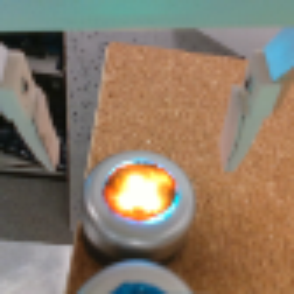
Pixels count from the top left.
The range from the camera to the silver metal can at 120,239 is eight inches.
